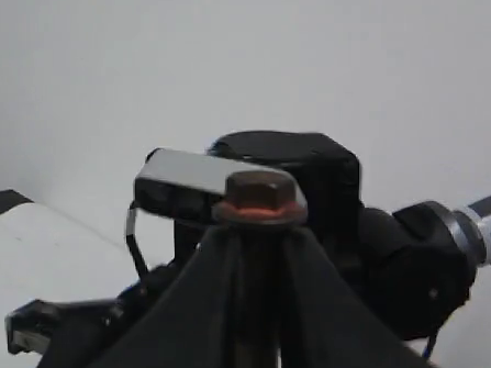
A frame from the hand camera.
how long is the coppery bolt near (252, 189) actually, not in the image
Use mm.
around 14 mm

